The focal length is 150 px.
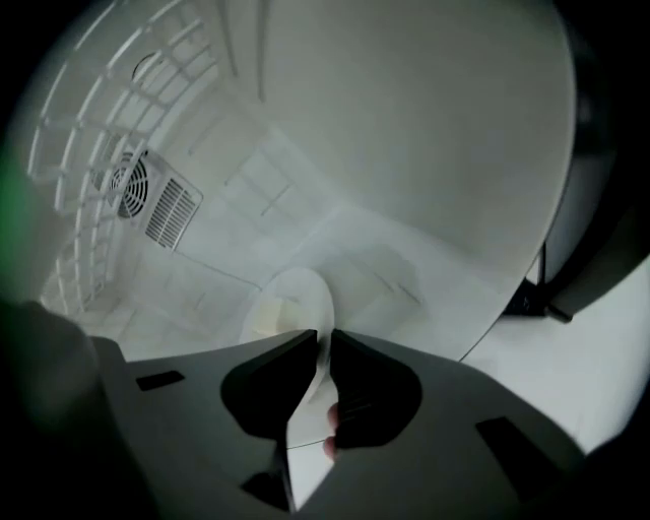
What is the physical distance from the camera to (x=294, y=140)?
0.151 meters

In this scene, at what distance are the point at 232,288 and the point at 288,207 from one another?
0.158 metres

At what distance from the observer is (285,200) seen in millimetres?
192

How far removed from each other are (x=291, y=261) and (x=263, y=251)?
0.148ft

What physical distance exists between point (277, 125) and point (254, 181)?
7.1 cm

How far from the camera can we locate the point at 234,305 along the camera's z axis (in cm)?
23.7

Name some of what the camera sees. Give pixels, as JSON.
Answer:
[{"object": "round white plate", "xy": [301, 300]}]

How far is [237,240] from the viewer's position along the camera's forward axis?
194mm

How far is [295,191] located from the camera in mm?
190

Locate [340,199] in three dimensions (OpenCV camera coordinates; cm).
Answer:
(2.1, -8.2, 20.9)

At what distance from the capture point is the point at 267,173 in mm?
168

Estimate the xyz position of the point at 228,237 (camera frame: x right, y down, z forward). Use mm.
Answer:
(-133, -28, 187)

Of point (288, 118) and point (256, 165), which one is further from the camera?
point (256, 165)

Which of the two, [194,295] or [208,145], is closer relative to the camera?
[208,145]

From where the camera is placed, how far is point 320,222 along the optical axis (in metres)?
0.221

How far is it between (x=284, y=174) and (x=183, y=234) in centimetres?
15.8

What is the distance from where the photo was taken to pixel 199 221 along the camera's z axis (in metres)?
0.164
